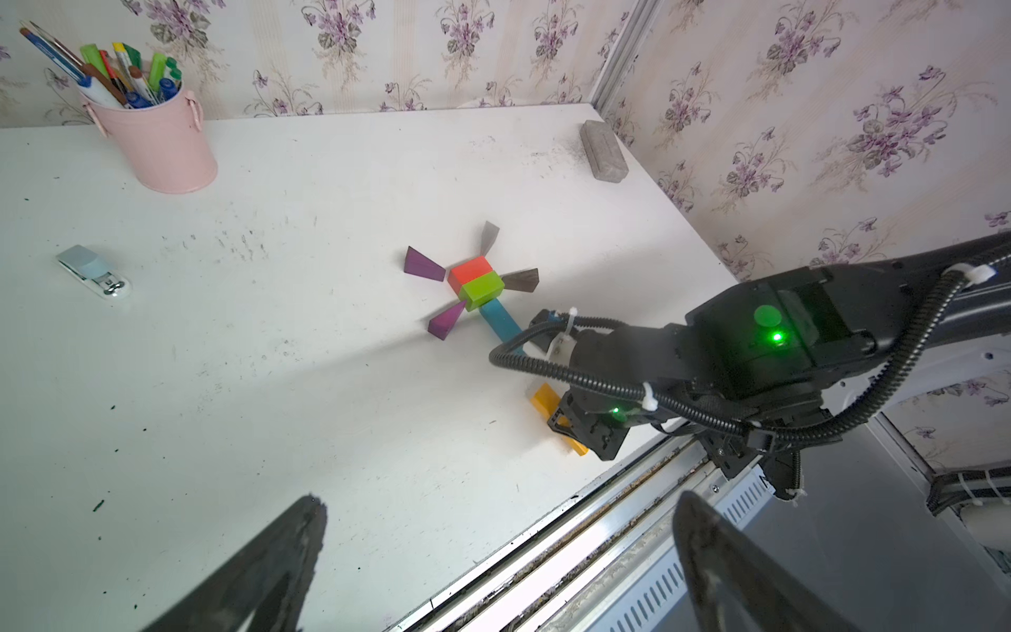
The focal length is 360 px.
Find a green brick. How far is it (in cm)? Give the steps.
Position in the image: (486, 286)
Edges: (462, 300), (502, 280)
Size in the image = sqrt((502 - 462)^2 + (300 - 280)^2) = 45 px
Real size: about 6.6 cm
Depth = focal length * real size / size in the image = 360 * 6.6 / 45 = 52.8 cm
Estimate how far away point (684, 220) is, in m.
0.793
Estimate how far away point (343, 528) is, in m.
0.357
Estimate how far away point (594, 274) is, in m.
0.630
